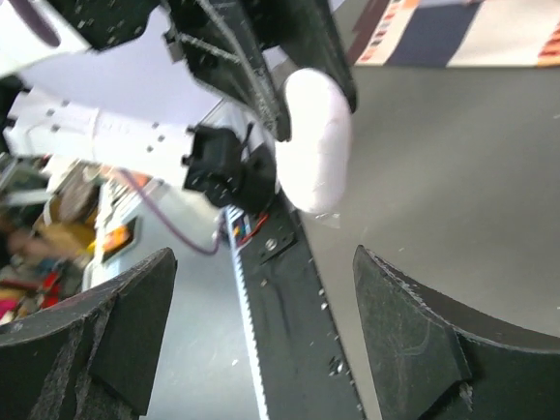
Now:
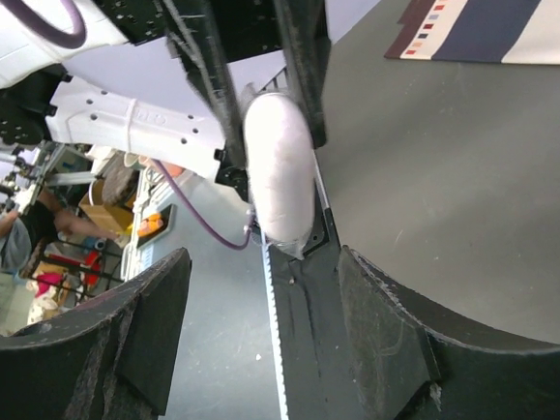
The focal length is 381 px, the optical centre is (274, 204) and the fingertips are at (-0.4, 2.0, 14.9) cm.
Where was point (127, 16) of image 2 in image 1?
[87, 24]
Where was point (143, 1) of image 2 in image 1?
[104, 8]
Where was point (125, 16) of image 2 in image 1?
[85, 24]
